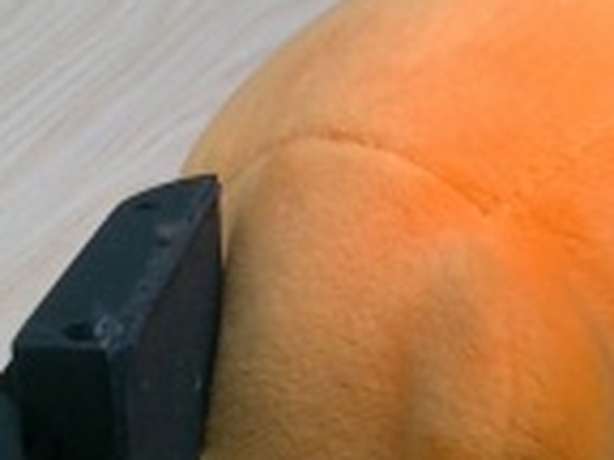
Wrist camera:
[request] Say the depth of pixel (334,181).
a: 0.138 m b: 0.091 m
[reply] b
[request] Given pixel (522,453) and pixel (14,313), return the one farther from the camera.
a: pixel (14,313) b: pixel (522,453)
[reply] a
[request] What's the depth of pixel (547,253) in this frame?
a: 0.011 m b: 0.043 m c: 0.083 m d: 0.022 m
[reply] c
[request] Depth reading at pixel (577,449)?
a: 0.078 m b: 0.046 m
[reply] a
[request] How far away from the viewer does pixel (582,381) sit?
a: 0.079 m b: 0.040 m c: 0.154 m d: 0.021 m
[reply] a
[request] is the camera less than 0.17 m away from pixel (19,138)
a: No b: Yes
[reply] a
